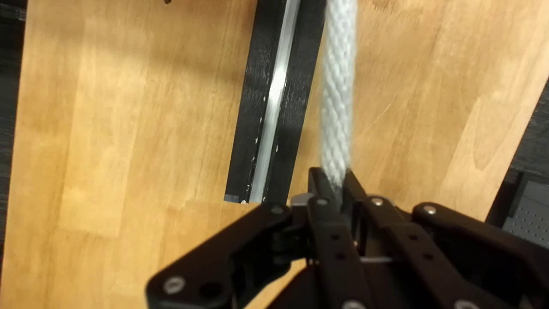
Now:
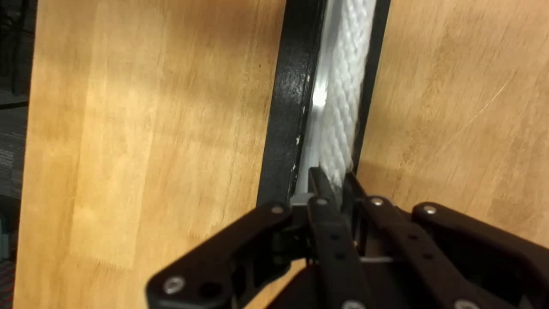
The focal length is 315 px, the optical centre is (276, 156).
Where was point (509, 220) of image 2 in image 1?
[389, 192]
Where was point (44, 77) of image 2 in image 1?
[33, 78]
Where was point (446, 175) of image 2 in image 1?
[352, 163]
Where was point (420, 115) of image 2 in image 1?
hidden
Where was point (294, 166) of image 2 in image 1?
[254, 157]
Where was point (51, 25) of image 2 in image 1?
[40, 33]
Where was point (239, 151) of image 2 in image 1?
[208, 144]
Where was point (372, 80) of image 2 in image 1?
[306, 103]
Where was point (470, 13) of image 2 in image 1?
[370, 56]
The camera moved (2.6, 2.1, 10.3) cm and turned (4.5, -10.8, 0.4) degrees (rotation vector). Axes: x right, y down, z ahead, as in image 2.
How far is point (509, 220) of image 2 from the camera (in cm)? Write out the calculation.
Match in image 1: (389, 192)
Lens distortion: small
Without the rotation = (389, 192) rotated by (-4.5, 10.8, -0.4) degrees = (464, 221)
Parallax in x = 464 - 509 = -45 px
Pixels from centre = 464 - 276 = 188 px
Depth = (focal length * move right - pixels from centre * move ahead) / parallax = (315 * 2.6 - 188 * 10.3) / (-45) = (819 - 1936.4) / (-45) = -1117.4 / (-45) = 24.8 cm
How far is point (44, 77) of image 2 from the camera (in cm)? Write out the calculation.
Match in image 1: (33, 78)
Lens distortion: small
Without the rotation = (33, 78) rotated by (-4.5, 10.8, -0.4) degrees = (119, 112)
Parallax in x = 119 - 44 = 75 px
Pixels from centre = 119 - 276 = -157 px
Depth = (focal length * move right - pixels from centre * move ahead) / parallax = (315 * 2.6 - (-157) * 10.3) / 75 = (819 - (-1617.1)) / 75 = 2436.1 / 75 = 32.5 cm
